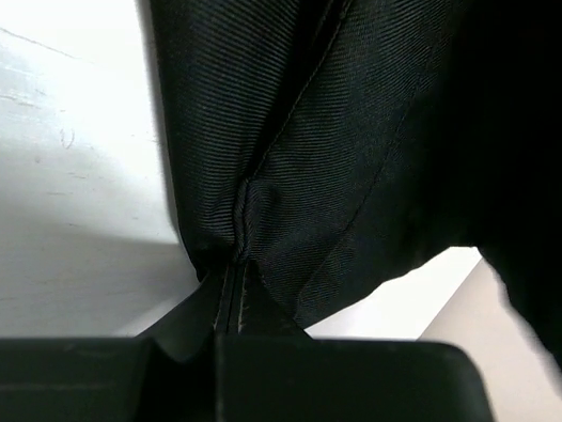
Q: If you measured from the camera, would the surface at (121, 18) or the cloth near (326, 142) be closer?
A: surface at (121, 18)
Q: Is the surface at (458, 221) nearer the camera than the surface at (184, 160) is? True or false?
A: false
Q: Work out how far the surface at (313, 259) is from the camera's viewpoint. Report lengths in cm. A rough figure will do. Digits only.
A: 17
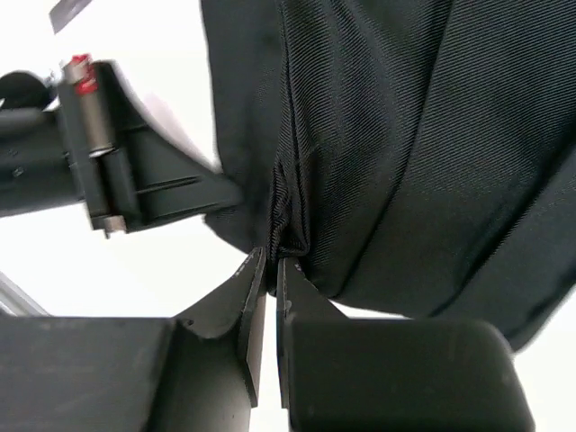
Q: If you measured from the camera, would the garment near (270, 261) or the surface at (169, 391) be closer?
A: surface at (169, 391)
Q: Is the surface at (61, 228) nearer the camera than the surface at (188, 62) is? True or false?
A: false
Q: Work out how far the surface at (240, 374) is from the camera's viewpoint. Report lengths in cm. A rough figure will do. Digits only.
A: 7
